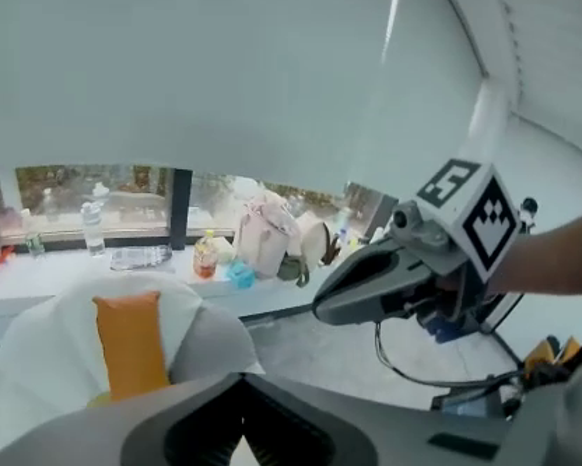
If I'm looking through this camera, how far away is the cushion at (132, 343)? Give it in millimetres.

408 mm.

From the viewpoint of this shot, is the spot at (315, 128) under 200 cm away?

Yes

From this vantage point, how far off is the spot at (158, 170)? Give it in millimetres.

I'd estimate 904 mm.

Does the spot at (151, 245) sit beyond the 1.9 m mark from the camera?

No

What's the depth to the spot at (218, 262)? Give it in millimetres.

Close to 914 mm.

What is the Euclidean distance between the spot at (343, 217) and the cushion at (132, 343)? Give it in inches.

69.6 in or so.

